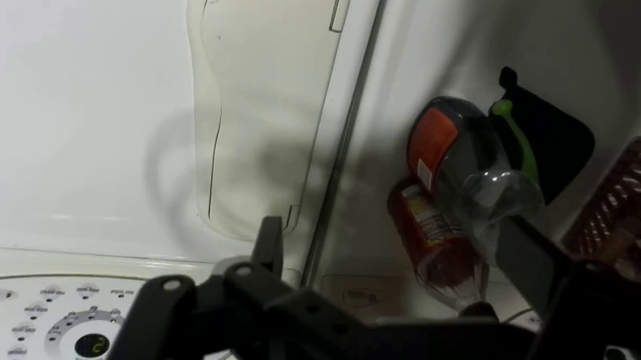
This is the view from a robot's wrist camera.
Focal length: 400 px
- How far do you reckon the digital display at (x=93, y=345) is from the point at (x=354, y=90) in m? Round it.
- 0.39 m
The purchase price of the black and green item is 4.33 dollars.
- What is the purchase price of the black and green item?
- The purchase price of the black and green item is 4.33 dollars.
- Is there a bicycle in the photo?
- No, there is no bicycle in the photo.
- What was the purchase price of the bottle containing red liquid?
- The purchase price of the bottle cannot be determined from the photo.
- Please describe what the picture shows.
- The picture shows a white appliance with a control panel at the lower left, several bottles and a black and green item on a white surface at the right, and black gripper parts along the bottom edge.
